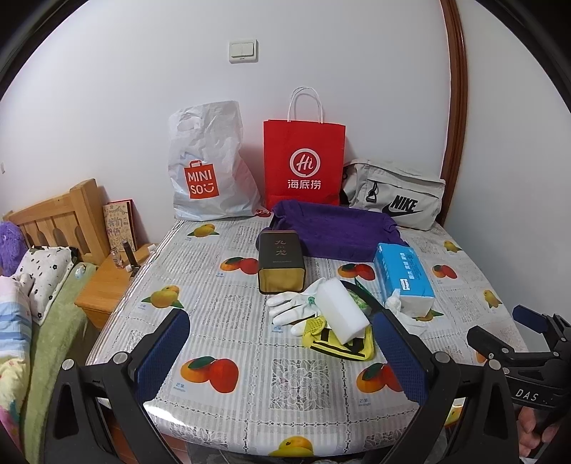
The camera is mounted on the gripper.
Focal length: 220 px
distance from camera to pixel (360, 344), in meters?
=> Measured from the camera, pixel (360, 344) is 0.273 meters away.
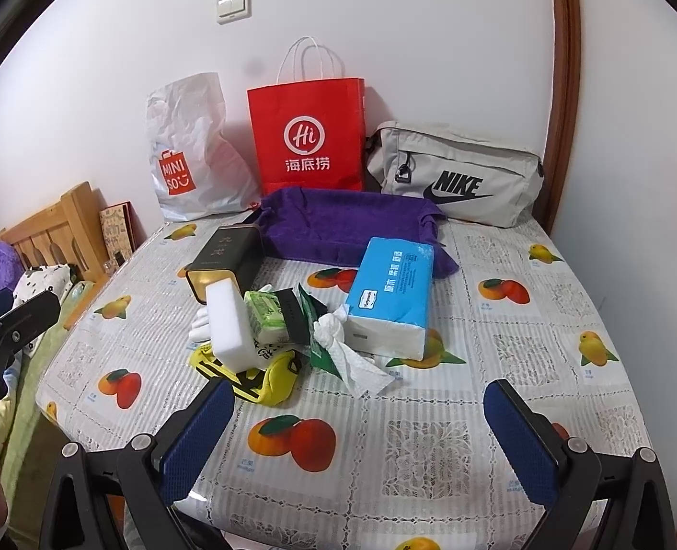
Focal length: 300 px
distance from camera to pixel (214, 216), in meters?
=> Measured from the camera, pixel (214, 216) is 0.640 meters away.
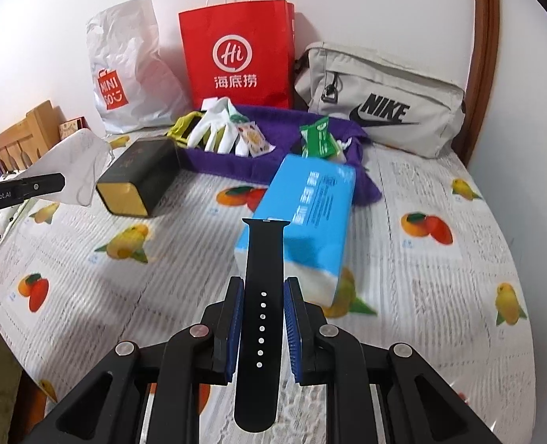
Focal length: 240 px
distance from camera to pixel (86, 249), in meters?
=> Measured from the camera, pixel (86, 249) is 0.255 meters away.
